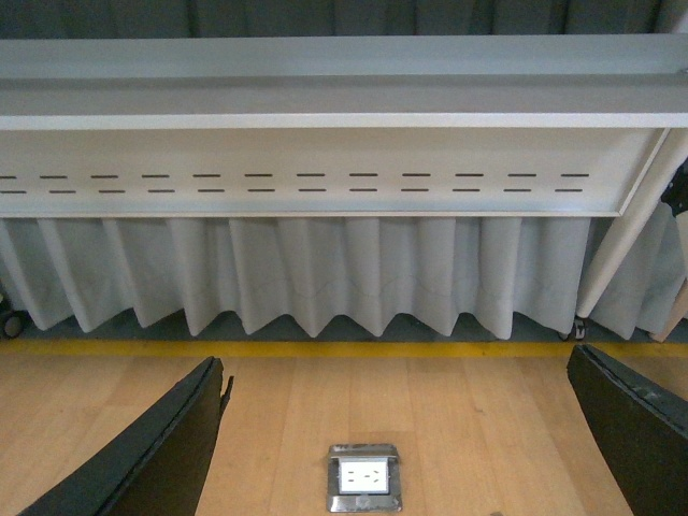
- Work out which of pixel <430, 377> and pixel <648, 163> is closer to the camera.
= pixel <648, 163>
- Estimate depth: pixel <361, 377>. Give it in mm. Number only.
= 861
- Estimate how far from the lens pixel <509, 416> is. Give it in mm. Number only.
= 776
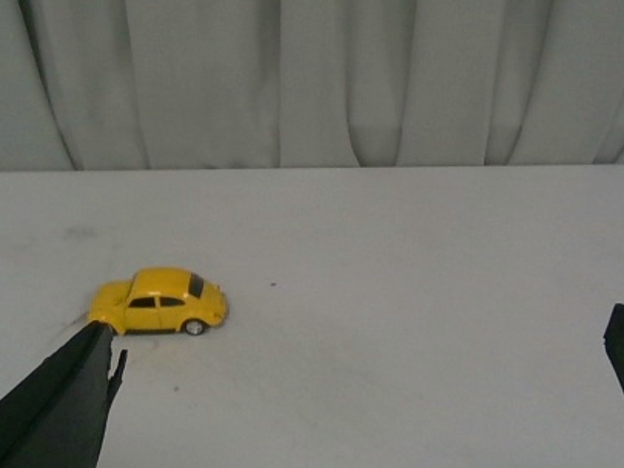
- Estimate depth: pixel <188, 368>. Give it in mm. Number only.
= 446
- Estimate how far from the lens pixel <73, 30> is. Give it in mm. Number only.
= 559
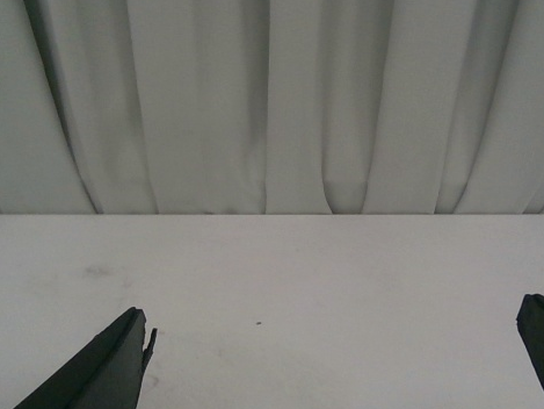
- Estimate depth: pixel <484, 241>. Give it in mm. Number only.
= 586
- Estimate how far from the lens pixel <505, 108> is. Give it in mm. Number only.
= 493
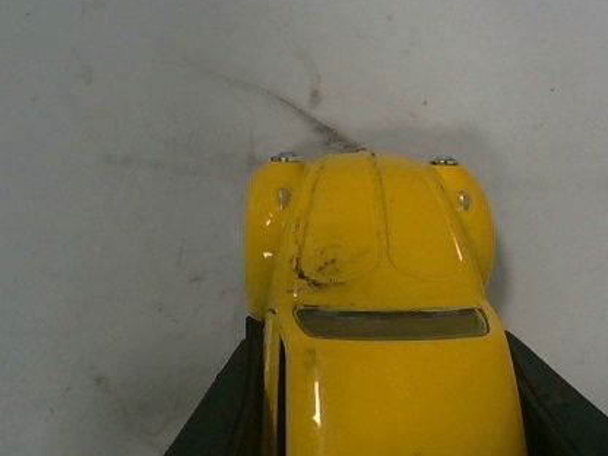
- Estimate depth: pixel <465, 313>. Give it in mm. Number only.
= 91
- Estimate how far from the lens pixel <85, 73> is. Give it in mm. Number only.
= 140
